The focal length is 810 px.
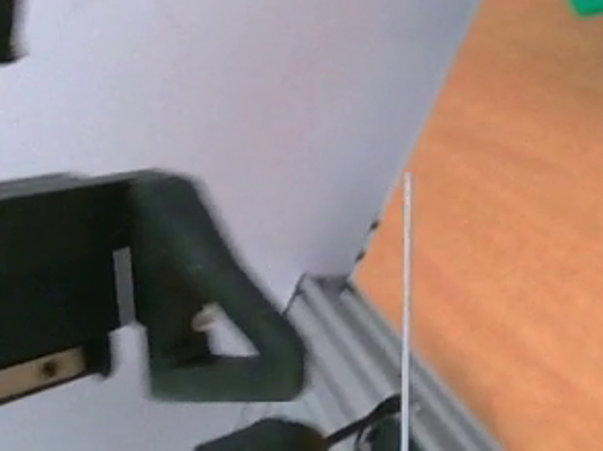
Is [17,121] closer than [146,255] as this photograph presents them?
No

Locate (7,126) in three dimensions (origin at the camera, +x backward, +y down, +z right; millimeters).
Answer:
(-634, -72, -216)

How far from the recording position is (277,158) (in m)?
0.705

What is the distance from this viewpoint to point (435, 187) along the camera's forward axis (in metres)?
0.598

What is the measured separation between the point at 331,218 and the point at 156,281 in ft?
1.681

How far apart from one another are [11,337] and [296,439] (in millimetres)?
228

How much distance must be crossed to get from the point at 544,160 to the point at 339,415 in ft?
0.838

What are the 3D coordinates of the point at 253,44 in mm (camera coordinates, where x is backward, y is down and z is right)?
(-661, -142, -36)

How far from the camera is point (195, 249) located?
8.37 inches

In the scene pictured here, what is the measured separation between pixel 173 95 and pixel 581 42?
0.318 m

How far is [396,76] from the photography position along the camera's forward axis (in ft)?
2.313

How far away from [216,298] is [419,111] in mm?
545

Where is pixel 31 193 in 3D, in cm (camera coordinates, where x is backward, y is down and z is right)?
(-21.8, -0.8, -6.9)

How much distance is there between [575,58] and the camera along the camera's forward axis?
0.497 meters

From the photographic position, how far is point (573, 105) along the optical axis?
1.592 feet

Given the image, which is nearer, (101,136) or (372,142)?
(101,136)

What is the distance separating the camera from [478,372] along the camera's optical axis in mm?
491

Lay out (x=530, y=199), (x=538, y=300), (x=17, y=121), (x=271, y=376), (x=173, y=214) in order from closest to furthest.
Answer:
(x=271, y=376)
(x=173, y=214)
(x=538, y=300)
(x=530, y=199)
(x=17, y=121)

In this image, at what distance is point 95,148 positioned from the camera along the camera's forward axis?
659mm

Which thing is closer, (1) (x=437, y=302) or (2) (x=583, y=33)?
(2) (x=583, y=33)

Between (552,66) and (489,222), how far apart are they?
108 mm

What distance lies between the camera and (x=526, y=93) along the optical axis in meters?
0.532

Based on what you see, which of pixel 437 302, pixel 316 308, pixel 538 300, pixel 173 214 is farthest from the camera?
pixel 316 308
